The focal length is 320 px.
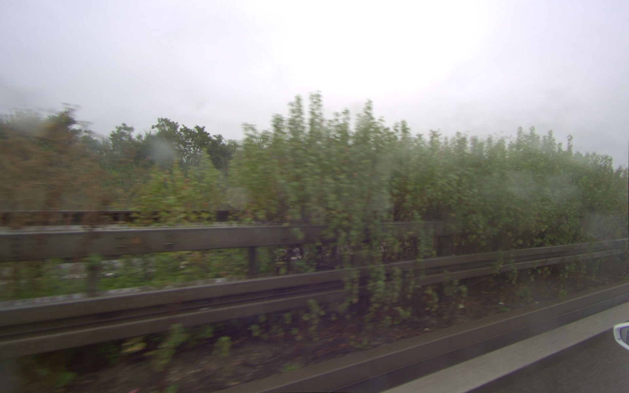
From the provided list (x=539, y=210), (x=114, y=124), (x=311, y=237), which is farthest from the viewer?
(x=114, y=124)

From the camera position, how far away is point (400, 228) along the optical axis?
3543mm

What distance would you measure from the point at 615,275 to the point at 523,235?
2.75m

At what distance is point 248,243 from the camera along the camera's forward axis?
9.42 feet

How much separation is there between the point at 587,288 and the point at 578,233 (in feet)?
3.61

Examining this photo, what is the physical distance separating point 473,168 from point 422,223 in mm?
1215

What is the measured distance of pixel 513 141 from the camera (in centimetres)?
516

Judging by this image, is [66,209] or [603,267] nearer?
[66,209]

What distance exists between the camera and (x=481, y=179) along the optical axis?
440cm

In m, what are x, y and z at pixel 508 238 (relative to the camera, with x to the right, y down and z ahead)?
(2.65, 0.53, 4.46)

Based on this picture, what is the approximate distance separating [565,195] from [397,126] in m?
3.31

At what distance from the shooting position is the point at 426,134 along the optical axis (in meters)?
4.62

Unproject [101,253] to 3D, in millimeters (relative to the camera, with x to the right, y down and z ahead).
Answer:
(-1525, 372, 2283)

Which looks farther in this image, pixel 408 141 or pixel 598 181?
pixel 598 181

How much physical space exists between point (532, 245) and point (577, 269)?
4.53 ft

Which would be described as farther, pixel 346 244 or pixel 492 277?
pixel 492 277

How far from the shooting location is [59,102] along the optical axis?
3033 millimetres

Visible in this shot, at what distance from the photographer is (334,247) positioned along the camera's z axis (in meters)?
3.11

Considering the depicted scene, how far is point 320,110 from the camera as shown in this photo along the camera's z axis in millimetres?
3198

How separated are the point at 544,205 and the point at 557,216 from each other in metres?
1.29

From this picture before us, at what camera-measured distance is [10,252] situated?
6.79 ft

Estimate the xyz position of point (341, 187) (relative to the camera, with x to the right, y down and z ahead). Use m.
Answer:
(0.23, -0.11, 3.07)

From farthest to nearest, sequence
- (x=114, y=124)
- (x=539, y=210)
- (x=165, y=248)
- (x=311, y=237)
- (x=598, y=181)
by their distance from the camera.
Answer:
(x=114, y=124) → (x=598, y=181) → (x=539, y=210) → (x=311, y=237) → (x=165, y=248)
